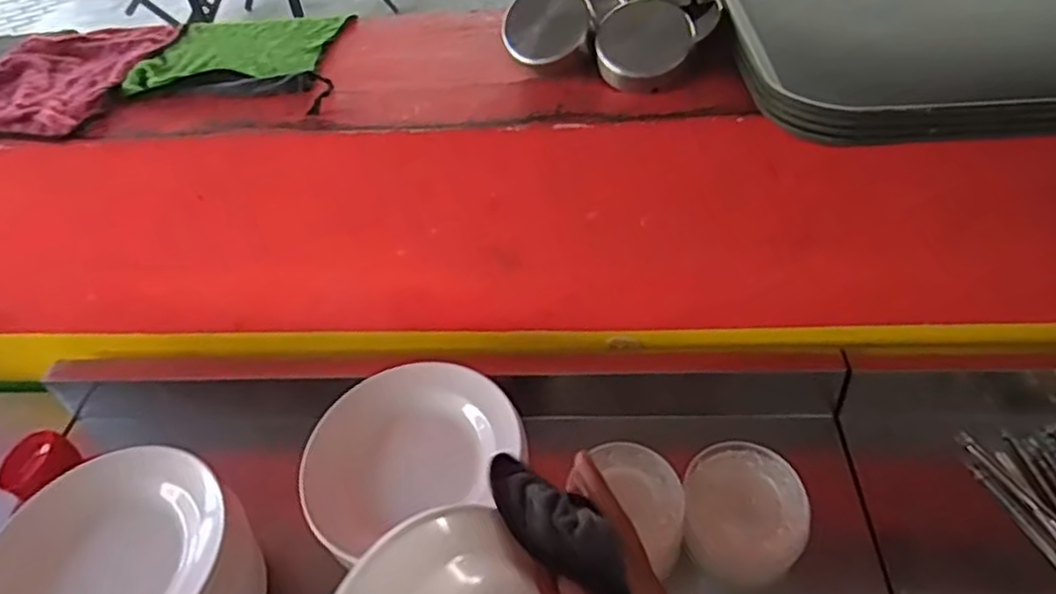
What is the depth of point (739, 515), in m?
0.689
